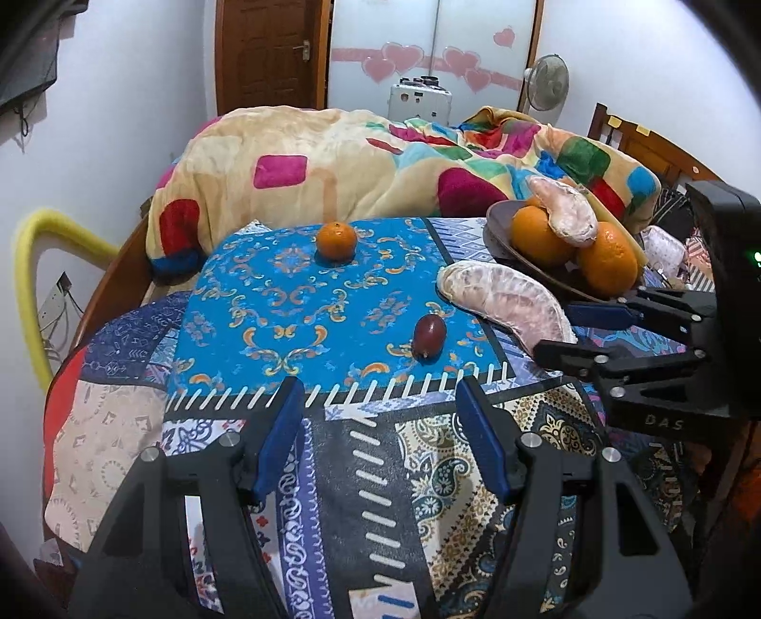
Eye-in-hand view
(1) Were the wrist camera rolled upside down about its lens axis, would the fan show up to the left or right of the small mandarin at <336, 241>?
Solution: Left
(2) Would light from a torch held at the fan have to travel right or left across the picture to reach the small mandarin at <336, 241>?
Solution: Left
(3) Rotating the picture 90 degrees counterclockwise, which would sit farther left, the small mandarin at <336, 241> or the fan?
Solution: The fan
(4) Which of the small mandarin at <336, 241> or the fan would a wiper moving upward from the image's bottom border reach sooner?
Solution: The small mandarin
(5) If both were identical tools, which would look smaller to this wrist camera, the fan or the small mandarin at <336, 241>?
Solution: The fan
